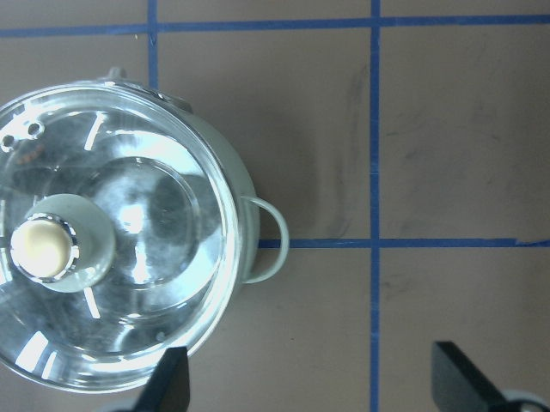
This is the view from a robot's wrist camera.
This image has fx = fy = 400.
(1) What distance separates the point at [46, 33] from the camera, in millimetres? No need to be exact. Tell me briefly.
Solution: 433 mm.
(2) The point at [113, 339]: less than 500 mm from camera? Return a boolean.
Solution: True
(3) If you measured from the camera, how much farther would the point at [355, 311] be than the point at [11, 354], in millimetres? No need to be exact. Tell me briefly.
Solution: About 122 mm further away.
(4) What is the depth value of the point at [342, 165], in millimetres? No need to be exact. Tell me briefly.
Solution: 436 mm or so.
(5) Judging from the image, how far is the point at [46, 33] from the point at [355, 311], in millimetres? No need to be exact. Tell me briefly.
Solution: Estimated: 460 mm.
(6) Find the depth of the point at [525, 287]. [millimetres] No need to be exact. Tell me briefly.
Solution: Its depth is about 441 mm.
